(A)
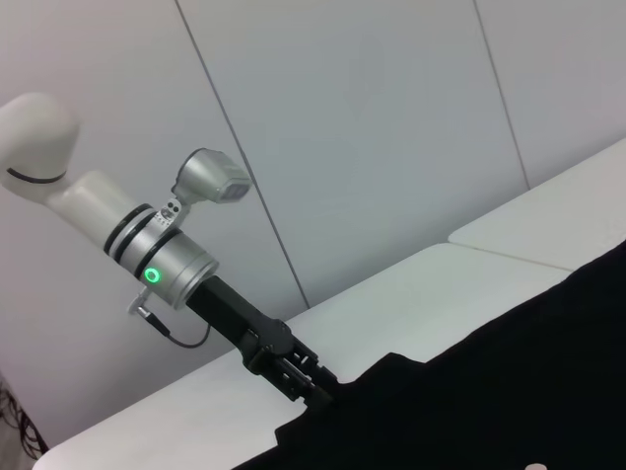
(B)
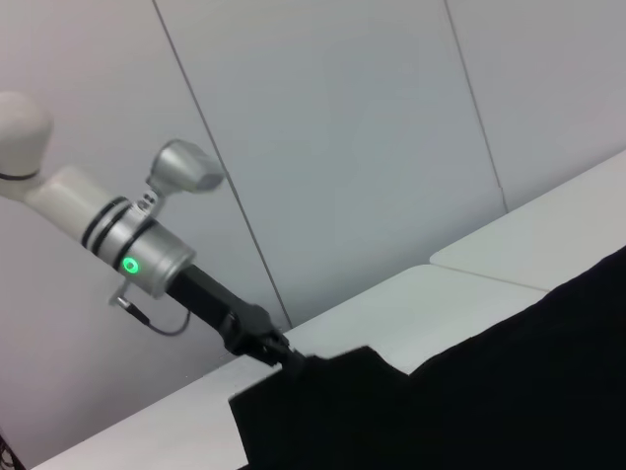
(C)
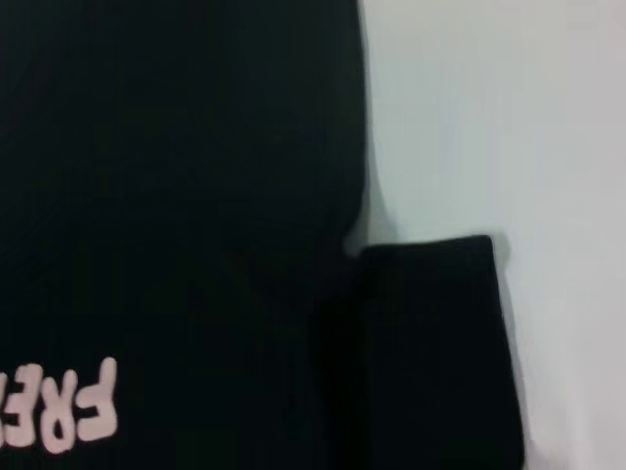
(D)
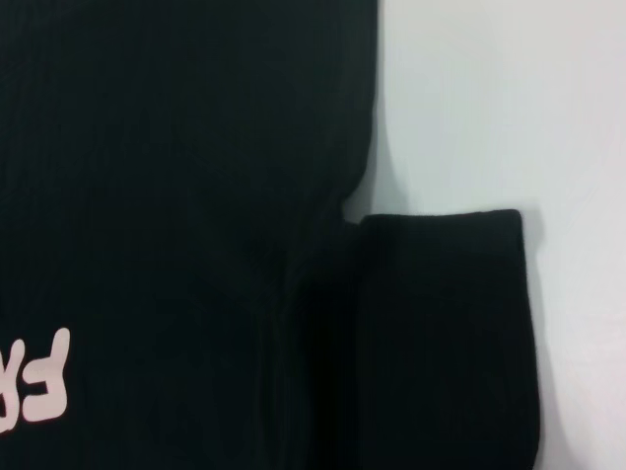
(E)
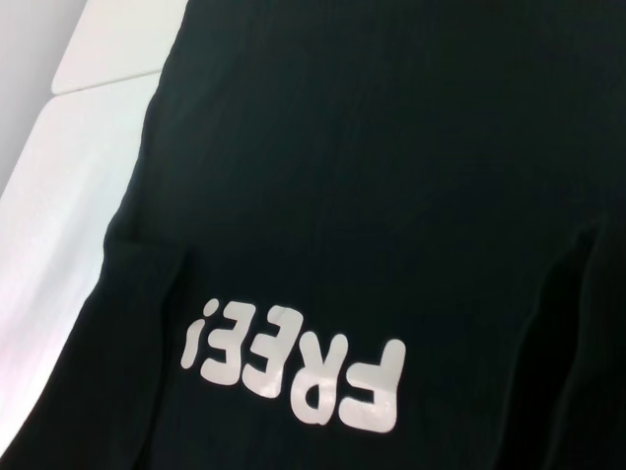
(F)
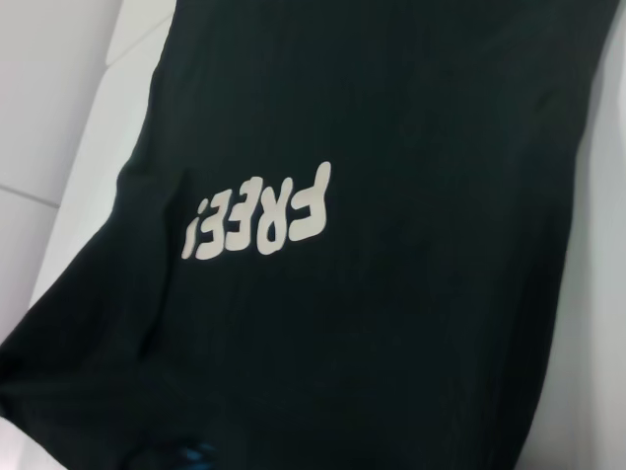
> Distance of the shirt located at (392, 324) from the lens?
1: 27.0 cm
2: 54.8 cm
1
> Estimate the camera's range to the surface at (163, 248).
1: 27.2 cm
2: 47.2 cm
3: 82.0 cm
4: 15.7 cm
2
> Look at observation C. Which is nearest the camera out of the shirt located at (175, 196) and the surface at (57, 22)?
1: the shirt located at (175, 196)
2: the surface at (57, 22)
1
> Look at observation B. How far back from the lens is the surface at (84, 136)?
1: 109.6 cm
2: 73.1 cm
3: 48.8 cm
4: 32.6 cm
2
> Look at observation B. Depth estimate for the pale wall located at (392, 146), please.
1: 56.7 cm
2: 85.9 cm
2
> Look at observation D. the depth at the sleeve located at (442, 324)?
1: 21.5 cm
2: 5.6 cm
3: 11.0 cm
1
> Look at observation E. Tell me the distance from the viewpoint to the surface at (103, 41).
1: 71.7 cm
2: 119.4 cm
1
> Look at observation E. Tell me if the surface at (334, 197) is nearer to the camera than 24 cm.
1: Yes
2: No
2
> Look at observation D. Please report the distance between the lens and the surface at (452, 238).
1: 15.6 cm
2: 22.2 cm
2
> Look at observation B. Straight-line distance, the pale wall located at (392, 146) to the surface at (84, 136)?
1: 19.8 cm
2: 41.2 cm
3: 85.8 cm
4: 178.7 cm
2
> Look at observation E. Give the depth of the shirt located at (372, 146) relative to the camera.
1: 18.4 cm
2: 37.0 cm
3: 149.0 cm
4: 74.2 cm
2
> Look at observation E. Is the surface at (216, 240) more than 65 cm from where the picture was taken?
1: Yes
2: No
2
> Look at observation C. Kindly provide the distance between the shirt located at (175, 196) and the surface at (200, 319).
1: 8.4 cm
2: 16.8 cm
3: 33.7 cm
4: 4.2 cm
1
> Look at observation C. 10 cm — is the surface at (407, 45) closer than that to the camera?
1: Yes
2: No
2
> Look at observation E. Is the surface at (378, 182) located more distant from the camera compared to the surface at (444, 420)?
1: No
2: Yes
2
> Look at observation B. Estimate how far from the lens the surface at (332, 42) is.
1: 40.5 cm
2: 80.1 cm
2
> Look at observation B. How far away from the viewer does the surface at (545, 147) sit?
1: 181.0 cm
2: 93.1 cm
2
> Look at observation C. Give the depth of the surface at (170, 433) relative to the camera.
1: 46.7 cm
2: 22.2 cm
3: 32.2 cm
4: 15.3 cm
3
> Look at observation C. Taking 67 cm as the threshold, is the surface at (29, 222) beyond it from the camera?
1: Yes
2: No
2
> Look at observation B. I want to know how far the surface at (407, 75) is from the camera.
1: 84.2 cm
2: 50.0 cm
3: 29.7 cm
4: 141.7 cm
1
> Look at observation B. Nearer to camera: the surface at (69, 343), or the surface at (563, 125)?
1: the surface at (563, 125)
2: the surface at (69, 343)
2
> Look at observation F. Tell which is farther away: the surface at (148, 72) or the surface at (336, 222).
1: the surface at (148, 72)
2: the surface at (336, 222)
1
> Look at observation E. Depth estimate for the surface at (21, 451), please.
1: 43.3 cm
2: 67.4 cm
1
